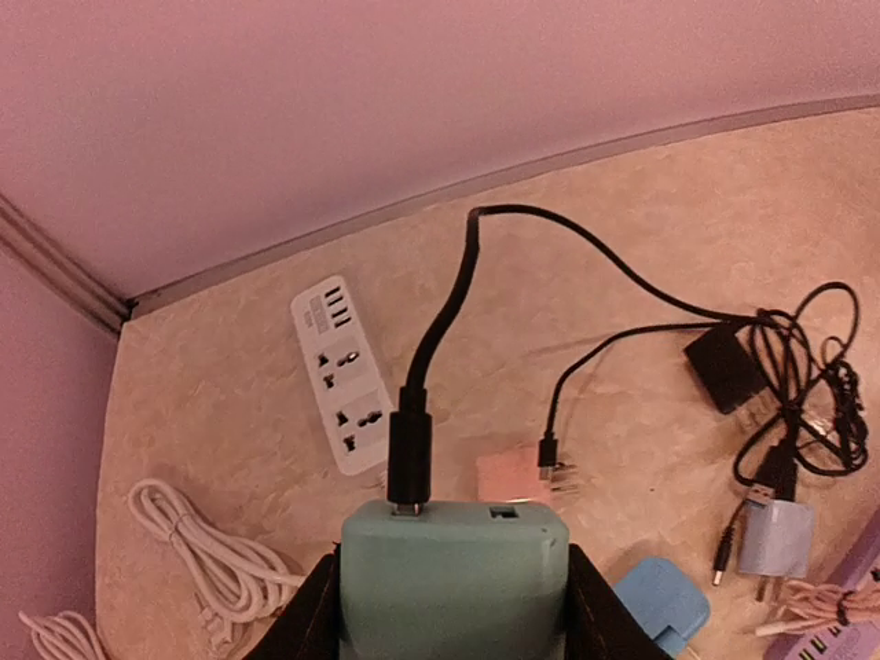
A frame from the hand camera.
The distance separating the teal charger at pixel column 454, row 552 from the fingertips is 2 centimetres.
